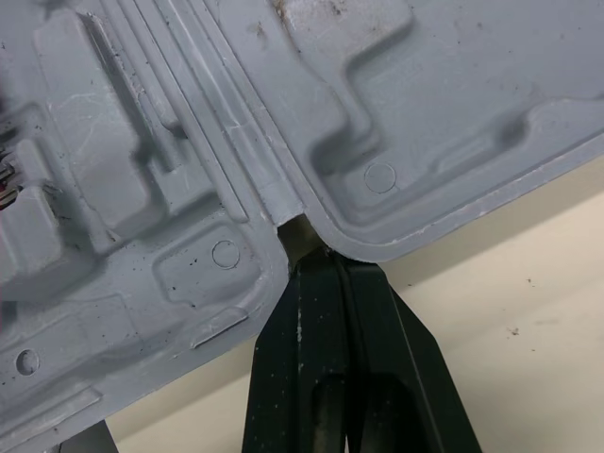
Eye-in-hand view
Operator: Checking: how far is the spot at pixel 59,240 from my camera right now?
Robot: 10.2 cm from the camera.
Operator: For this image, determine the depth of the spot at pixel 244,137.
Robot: The spot at pixel 244,137 sits about 8.8 cm away.
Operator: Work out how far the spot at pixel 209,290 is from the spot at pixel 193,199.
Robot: The distance is about 2.5 cm.
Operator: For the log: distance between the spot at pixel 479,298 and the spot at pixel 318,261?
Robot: roughly 4.8 cm
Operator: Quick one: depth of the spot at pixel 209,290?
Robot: 10.1 cm.
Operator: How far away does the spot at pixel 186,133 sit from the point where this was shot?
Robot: Close to 9.2 cm.
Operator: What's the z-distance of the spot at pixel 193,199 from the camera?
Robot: Looks like 9.8 cm.
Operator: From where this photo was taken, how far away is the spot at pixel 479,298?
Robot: Around 10.0 cm.
